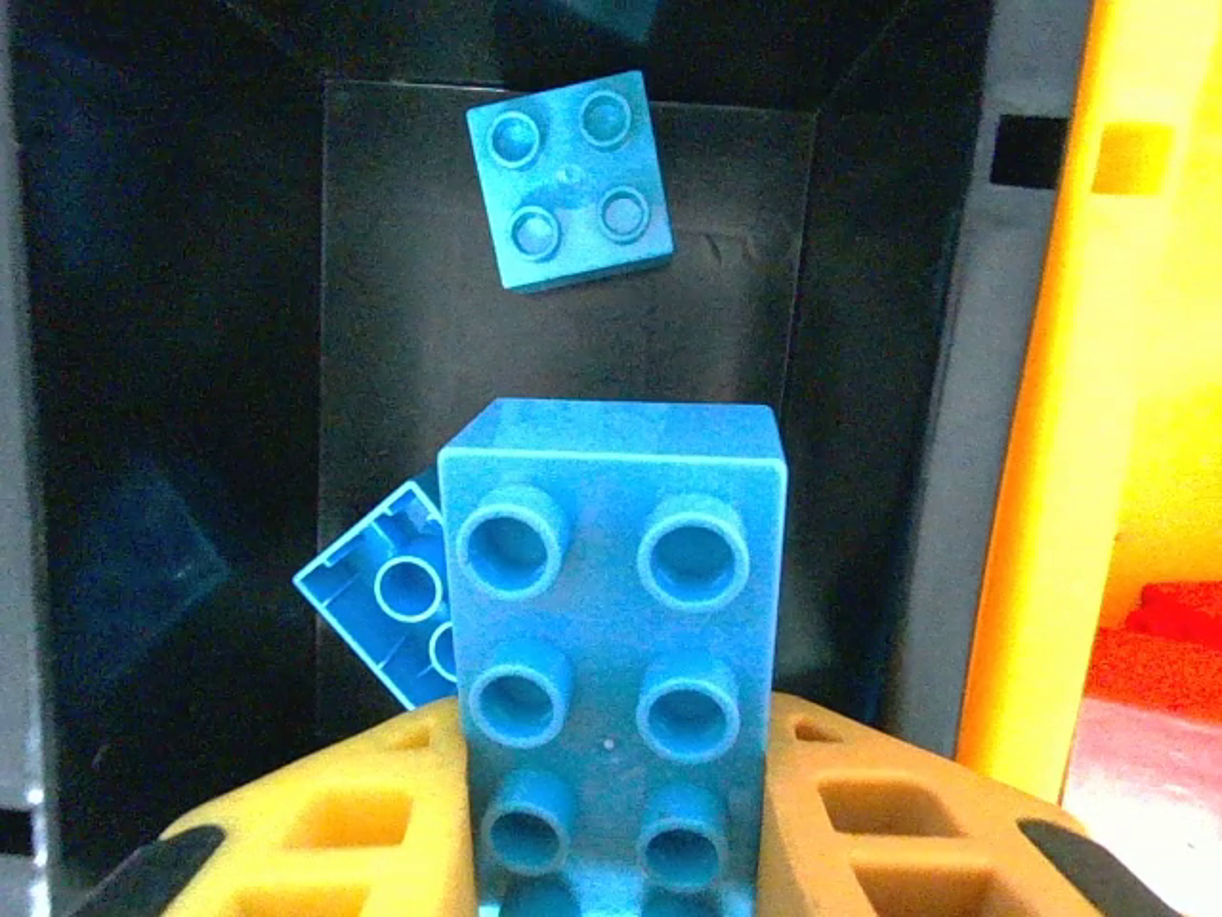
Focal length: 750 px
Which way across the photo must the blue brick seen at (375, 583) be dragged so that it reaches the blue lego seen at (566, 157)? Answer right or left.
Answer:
right
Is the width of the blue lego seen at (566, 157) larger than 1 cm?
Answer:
yes
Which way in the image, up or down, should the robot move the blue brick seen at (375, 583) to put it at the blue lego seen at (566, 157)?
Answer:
up
